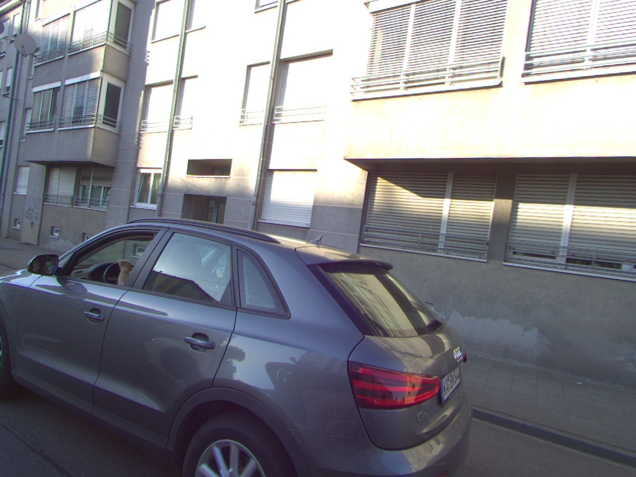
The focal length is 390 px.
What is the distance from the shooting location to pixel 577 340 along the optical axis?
637 cm

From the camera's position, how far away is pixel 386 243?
8114mm

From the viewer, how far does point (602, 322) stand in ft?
20.0

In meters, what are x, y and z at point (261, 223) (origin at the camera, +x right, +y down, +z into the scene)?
(-1.46, -0.36, 10.01)

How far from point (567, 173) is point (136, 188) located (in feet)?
40.4

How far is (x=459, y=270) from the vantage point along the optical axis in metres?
7.32

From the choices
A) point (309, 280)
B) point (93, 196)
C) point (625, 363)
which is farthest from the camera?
point (93, 196)

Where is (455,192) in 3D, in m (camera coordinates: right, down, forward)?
(2.60, -0.83, 7.56)

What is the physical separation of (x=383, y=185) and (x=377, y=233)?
0.99 meters

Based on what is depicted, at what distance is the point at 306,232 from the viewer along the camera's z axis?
363 inches

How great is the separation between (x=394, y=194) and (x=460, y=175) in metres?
1.31

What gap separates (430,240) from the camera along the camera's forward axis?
769 cm

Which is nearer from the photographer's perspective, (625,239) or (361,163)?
(625,239)

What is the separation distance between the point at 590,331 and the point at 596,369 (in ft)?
1.84

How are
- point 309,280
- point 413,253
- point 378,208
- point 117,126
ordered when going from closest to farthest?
point 309,280 → point 413,253 → point 378,208 → point 117,126

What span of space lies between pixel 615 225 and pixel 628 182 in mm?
655

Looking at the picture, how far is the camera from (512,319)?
6742 mm

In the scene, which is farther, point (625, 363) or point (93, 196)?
point (93, 196)

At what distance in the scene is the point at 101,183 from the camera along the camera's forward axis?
14.6 m

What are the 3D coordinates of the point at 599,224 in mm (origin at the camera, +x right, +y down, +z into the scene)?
(4441, -204, 6334)

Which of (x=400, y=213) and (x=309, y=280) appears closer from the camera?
(x=309, y=280)

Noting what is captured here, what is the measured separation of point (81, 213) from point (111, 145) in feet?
10.8

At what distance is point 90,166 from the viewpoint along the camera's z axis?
48.9ft
